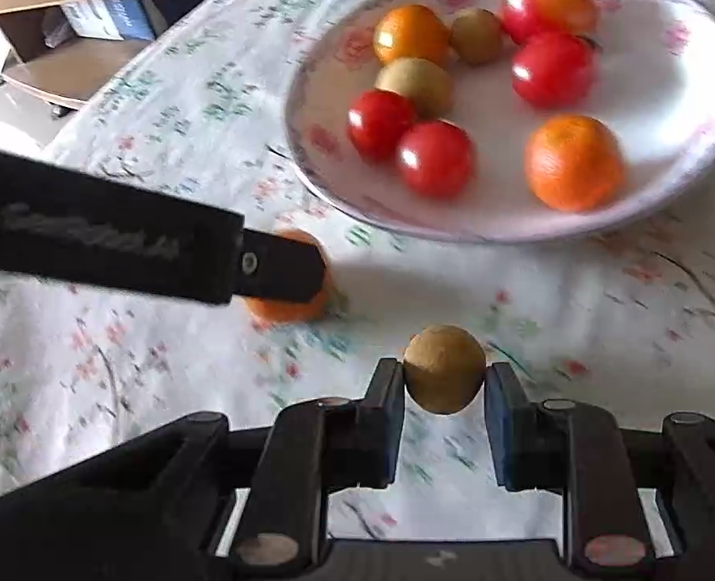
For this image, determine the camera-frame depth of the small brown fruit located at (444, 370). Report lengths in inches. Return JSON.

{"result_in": 5.5}

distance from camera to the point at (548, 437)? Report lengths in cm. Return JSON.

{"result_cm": 9.7}

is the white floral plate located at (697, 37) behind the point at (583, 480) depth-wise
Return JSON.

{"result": true}

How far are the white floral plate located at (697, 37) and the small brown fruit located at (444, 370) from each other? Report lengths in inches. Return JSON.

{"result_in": 7.0}

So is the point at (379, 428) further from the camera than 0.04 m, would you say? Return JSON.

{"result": true}

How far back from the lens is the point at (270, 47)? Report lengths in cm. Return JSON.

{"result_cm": 32.3}

